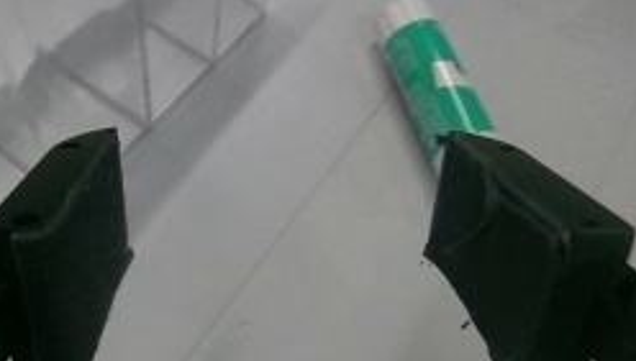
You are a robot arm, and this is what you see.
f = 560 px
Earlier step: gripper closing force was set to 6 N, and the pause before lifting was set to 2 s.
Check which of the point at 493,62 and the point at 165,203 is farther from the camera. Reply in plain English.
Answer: the point at 493,62
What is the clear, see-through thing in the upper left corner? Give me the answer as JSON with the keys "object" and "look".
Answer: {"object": "unclear, possibly a plastic box or container", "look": "transparent, with straight edges and crossing lines"}
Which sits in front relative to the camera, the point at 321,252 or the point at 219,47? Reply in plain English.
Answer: Pretty sure it's the point at 321,252.
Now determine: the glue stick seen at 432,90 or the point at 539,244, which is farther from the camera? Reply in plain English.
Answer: My answer is the glue stick seen at 432,90.
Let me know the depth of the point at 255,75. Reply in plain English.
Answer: It's about 9.3 inches away.
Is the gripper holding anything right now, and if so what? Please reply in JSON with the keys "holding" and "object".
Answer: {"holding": false, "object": null}
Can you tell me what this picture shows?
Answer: Two dark gripper fingers are open above a pale grey surface, with a green and white tube at the upper right and a clear, straight-edged object at the upper left.
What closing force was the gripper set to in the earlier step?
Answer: 6 N
